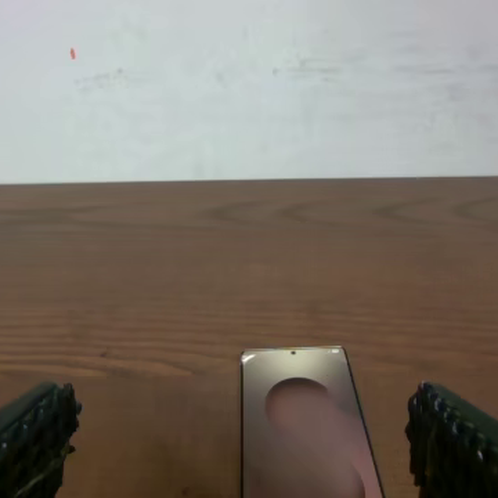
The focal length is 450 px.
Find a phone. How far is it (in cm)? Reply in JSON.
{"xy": [309, 458], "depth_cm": 27.0}
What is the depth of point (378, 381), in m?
0.319
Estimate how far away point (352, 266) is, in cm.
44.3
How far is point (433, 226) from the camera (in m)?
0.508
